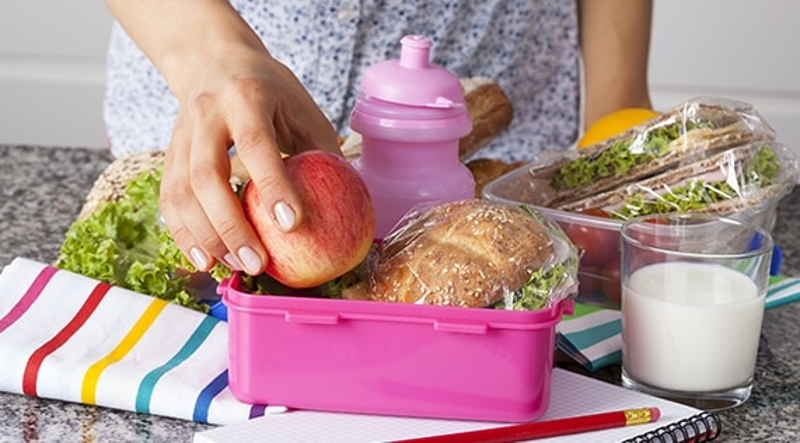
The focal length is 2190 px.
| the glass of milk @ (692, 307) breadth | 3.0 inches. |
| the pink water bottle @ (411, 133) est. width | 2.7 inches. |
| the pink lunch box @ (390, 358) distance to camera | 45.5 inches. |
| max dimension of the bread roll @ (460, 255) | 4.2 inches. |
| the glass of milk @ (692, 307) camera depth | 47.1 inches. |
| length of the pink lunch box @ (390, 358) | 6.7 inches. |
